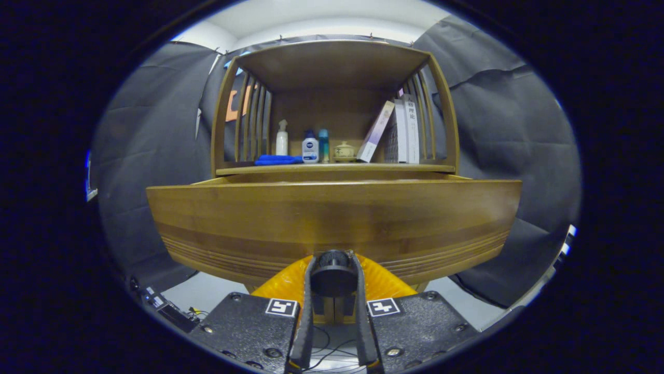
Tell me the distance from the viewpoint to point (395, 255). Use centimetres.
15.6 cm.
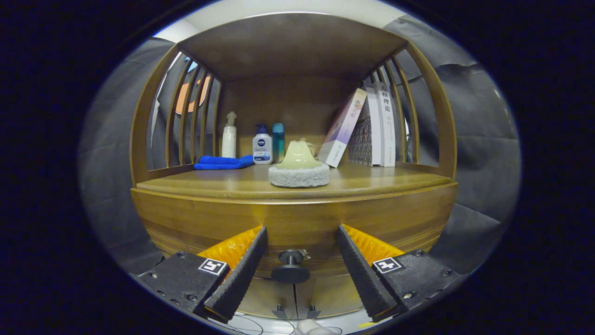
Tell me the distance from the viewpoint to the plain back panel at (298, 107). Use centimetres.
47.4 cm.
